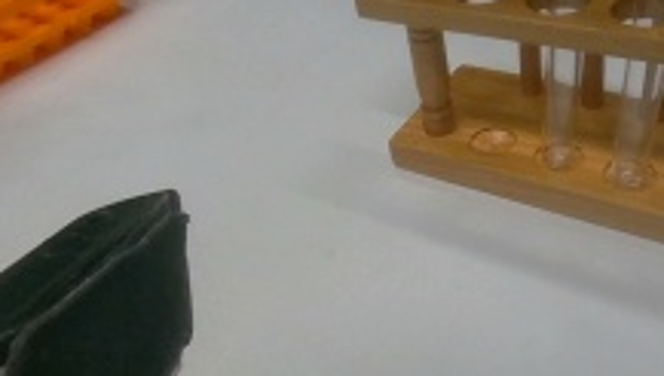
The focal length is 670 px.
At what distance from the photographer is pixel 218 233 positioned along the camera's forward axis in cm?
30.1

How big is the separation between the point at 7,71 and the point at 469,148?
13.26 inches

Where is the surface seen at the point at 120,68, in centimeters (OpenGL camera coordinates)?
(-13.0, 7.5, -44.4)

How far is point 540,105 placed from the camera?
0.940ft

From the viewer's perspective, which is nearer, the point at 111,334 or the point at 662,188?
the point at 111,334

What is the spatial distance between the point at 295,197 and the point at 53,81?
0.744 ft

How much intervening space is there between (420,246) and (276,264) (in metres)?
0.06

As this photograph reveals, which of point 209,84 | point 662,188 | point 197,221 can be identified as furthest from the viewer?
point 209,84

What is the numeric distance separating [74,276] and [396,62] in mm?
318

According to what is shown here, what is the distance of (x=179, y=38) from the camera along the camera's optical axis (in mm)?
459

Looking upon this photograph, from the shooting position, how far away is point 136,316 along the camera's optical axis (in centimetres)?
7.9

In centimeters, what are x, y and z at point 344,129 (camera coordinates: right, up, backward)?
(0.7, 2.9, -33.6)

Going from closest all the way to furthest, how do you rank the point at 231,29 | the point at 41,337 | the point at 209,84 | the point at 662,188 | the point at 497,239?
the point at 41,337 < the point at 662,188 < the point at 497,239 < the point at 209,84 < the point at 231,29

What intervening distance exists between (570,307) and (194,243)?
6.37 inches

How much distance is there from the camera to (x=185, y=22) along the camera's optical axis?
0.48m

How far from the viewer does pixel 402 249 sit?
265mm

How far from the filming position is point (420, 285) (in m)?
0.25

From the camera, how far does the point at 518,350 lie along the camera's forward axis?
21.6 centimetres

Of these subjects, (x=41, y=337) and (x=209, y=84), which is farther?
(x=209, y=84)

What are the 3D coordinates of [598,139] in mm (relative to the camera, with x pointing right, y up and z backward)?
(110, 20, -262)

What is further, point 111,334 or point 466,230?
point 466,230

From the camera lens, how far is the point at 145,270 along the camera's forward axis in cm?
8.0

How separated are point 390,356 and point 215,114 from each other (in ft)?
0.64
